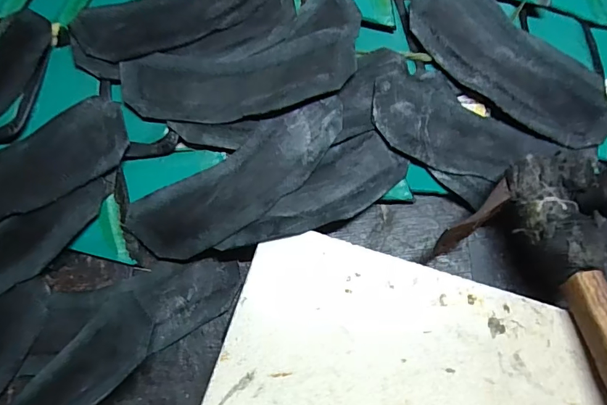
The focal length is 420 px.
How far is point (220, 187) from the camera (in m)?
0.247
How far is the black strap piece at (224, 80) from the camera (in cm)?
26.5
